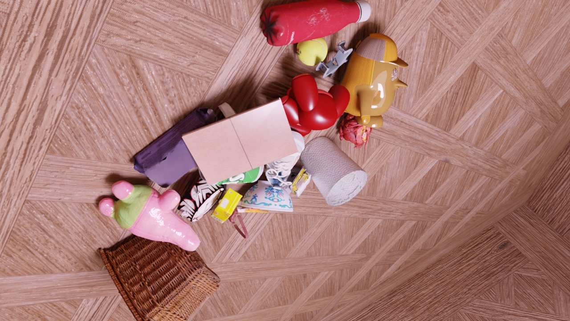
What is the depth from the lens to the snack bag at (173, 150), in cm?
87.1
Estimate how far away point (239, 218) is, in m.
1.095
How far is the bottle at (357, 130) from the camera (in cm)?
112.6
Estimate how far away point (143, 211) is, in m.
0.861
